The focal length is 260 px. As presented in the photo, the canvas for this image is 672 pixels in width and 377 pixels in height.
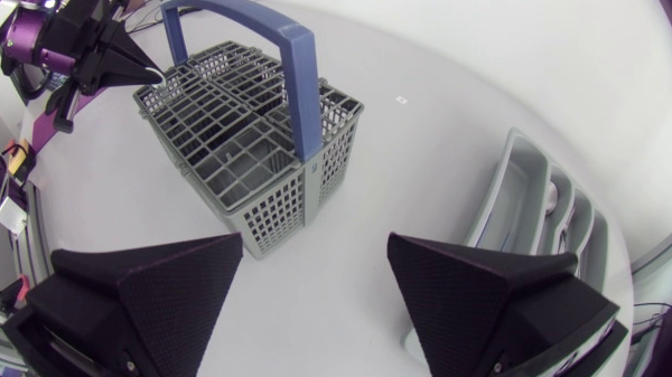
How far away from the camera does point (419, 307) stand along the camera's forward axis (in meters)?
0.08

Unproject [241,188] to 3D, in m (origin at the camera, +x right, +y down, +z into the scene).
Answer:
(-0.063, 0.000, 0.161)

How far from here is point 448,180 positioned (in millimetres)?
333

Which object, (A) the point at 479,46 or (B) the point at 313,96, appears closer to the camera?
(B) the point at 313,96

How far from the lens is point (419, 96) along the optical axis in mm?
433

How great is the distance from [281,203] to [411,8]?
611 millimetres

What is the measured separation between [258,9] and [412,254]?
150 mm

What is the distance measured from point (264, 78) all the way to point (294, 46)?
0.437 feet

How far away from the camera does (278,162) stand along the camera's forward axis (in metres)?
0.18

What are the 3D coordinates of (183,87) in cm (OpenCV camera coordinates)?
(-15.5, -10.2, 21.1)

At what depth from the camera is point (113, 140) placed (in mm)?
316

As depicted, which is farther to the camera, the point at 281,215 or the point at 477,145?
the point at 477,145

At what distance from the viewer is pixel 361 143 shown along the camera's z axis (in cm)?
35.2

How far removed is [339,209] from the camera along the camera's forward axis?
29.3 centimetres

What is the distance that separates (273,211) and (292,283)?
0.10 meters

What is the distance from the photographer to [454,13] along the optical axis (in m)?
0.46

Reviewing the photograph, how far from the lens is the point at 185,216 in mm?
266

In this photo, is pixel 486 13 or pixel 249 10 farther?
pixel 486 13

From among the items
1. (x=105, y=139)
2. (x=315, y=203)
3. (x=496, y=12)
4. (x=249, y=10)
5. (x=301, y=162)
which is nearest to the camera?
(x=249, y=10)

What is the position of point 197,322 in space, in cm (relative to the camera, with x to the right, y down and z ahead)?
(-4.2, 4.3, 6.3)

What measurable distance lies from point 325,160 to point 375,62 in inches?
15.15

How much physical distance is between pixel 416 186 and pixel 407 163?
0.120 feet

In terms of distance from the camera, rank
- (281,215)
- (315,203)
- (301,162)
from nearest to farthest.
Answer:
(301,162)
(281,215)
(315,203)
